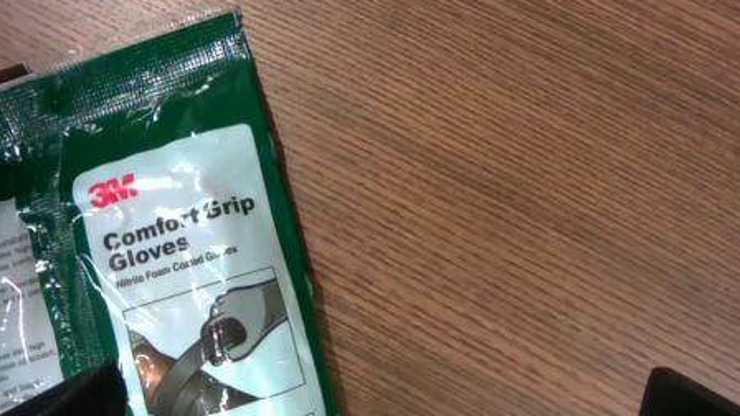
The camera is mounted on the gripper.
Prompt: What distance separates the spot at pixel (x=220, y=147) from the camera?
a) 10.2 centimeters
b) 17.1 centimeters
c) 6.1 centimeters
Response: b

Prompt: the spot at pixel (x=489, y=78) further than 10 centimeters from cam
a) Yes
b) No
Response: a

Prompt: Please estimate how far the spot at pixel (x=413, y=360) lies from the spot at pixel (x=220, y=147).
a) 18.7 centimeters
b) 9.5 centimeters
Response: b

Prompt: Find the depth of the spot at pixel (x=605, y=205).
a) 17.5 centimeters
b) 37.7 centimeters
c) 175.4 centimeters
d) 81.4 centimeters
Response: a

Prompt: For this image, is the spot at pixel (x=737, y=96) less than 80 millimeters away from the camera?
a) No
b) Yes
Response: a

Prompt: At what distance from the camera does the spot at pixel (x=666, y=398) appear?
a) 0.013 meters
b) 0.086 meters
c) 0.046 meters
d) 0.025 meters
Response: b

